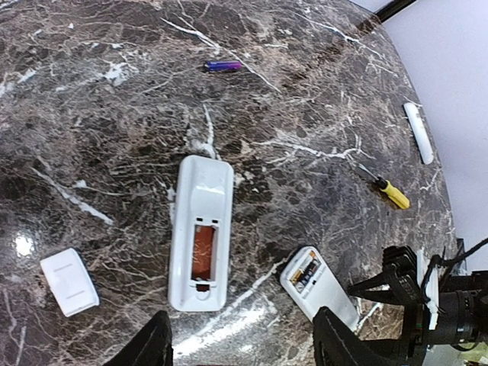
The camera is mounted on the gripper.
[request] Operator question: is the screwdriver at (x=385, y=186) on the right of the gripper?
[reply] yes
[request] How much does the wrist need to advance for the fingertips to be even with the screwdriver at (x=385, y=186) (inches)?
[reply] 10.3 inches along the approach axis.
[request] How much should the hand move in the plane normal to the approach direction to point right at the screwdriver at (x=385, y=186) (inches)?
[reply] It's 8.7 inches right and 2.4 inches down in the gripper's frame.
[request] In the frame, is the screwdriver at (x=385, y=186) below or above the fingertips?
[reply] The screwdriver at (x=385, y=186) appears above the fingertips in the frame.
